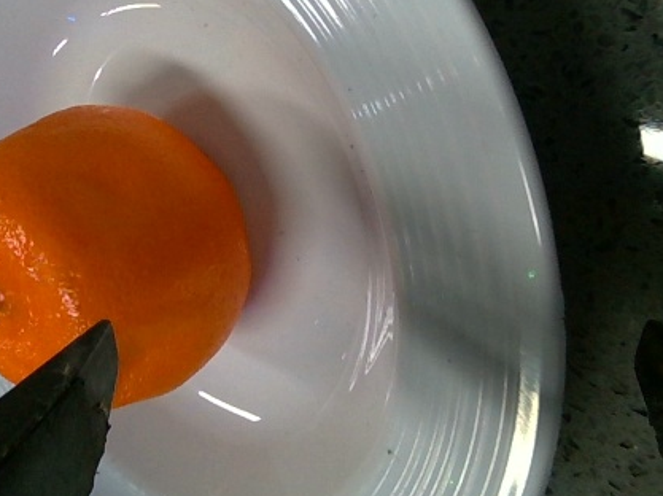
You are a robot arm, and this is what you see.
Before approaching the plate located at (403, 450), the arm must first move ten millimetres right and thirty-three millimetres down.
